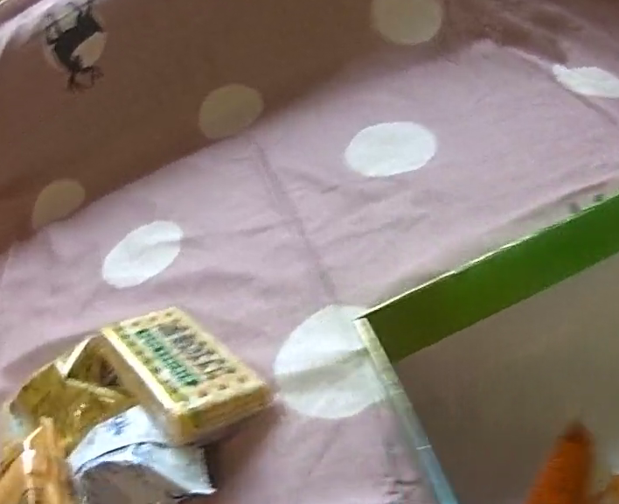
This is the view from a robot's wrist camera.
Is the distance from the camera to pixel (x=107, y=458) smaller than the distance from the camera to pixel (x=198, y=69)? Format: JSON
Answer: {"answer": true}
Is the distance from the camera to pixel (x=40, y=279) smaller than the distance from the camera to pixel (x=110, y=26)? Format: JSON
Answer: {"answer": true}
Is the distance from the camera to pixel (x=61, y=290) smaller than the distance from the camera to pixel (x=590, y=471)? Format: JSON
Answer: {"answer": false}
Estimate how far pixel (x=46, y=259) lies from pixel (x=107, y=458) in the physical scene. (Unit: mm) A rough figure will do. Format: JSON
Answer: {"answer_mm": 271}
